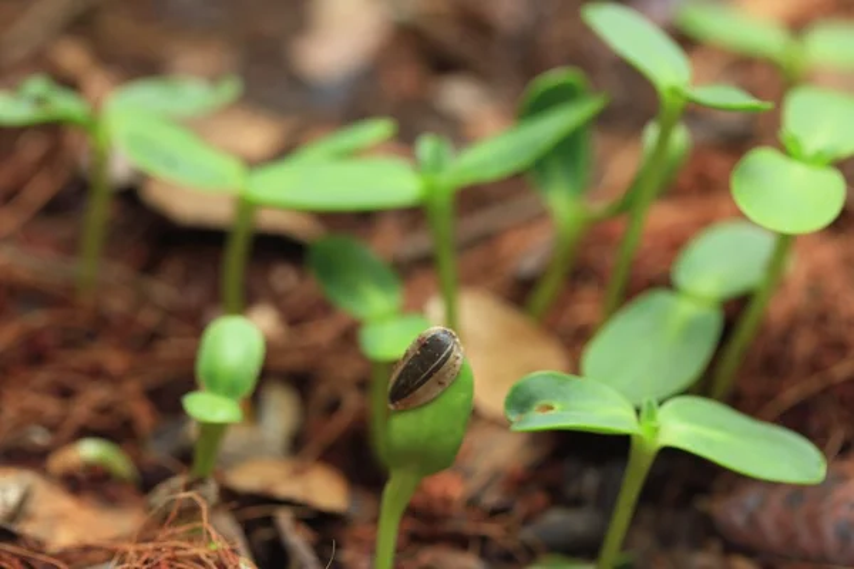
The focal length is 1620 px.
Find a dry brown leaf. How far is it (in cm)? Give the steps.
Pixel: (500, 346)
Opposite edges: (460, 290), (523, 374)
Apparent size = sqrt((523 - 460)**2 + (374 - 290)**2) = 105 px
True size ~ 1.9 cm
Depth = focal length * true size / apparent size = 1620 * 1.9 / 105 = 29.3 cm
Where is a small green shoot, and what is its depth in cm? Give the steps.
Pixel: (373, 315)
Opposite edges: (342, 235), (385, 463)
Apparent size = sqrt((385 - 342)**2 + (463 - 235)**2) = 232 px
True size ~ 3.9 cm
Depth = focal length * true size / apparent size = 1620 * 3.9 / 232 = 27.2 cm
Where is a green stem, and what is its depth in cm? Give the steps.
Pixel: (642, 206)
Opposite edges: (602, 320), (679, 101)
Apparent size = sqrt((679 - 602)**2 + (320 - 101)**2) = 232 px
True size ~ 3.9 cm
Depth = focal length * true size / apparent size = 1620 * 3.9 / 232 = 27.2 cm
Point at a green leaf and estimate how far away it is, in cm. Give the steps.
Pixel: (338, 185)
Opposite edges: (248, 187), (420, 185)
Apparent size = sqrt((420 - 248)**2 + (187 - 185)**2) = 172 px
True size ~ 2.8 cm
Depth = focal length * true size / apparent size = 1620 * 2.8 / 172 = 26.4 cm
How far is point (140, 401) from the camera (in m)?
0.282
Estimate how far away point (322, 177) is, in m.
0.268
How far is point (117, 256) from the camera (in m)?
0.320
